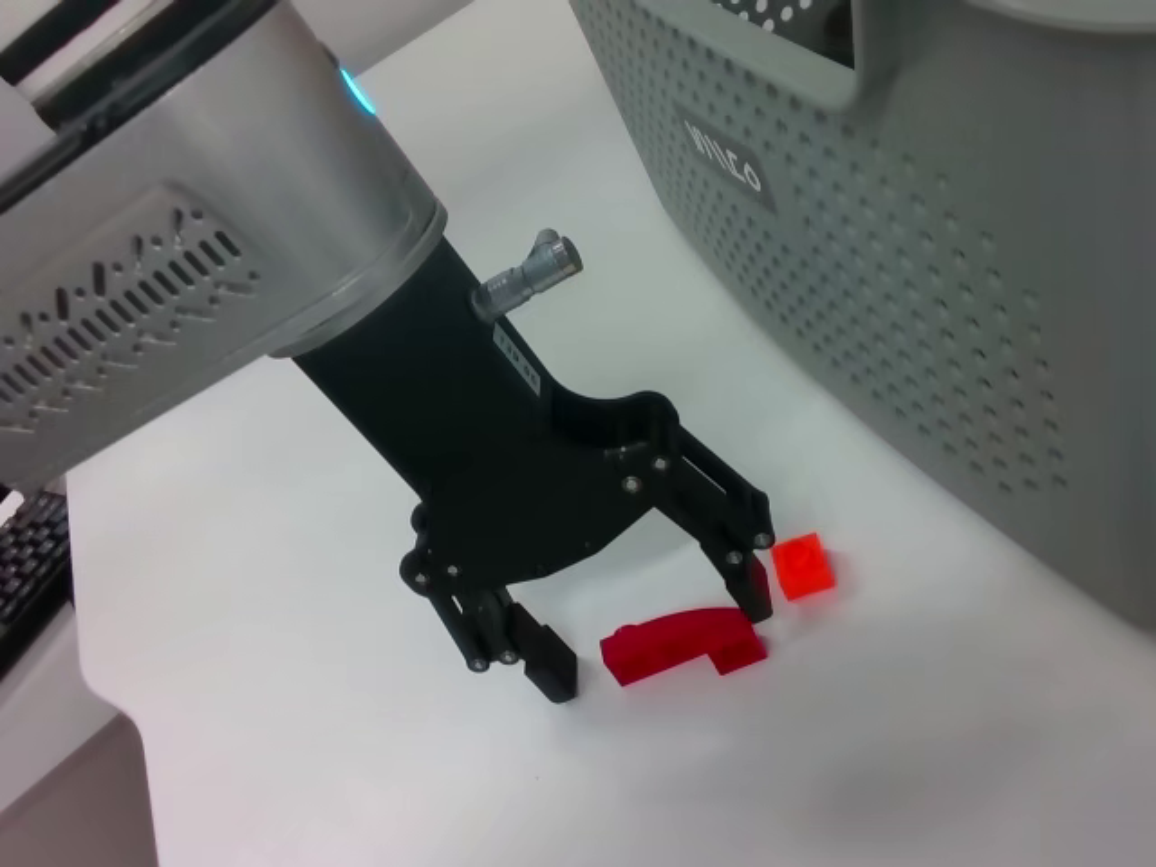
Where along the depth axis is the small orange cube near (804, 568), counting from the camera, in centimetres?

Looks like 33.3 cm.

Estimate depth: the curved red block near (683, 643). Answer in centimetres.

Around 32.7 cm.

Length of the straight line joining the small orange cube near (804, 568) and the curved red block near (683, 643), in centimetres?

Looks like 4.4 cm.

